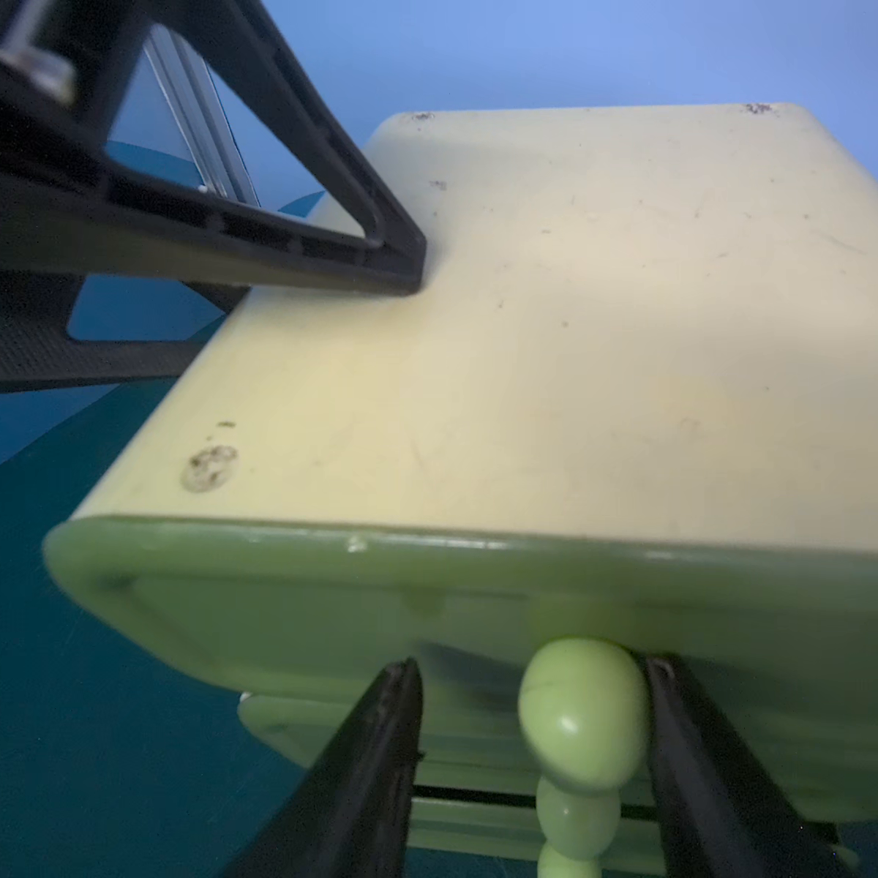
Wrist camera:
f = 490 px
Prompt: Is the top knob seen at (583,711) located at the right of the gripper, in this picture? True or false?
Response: True.

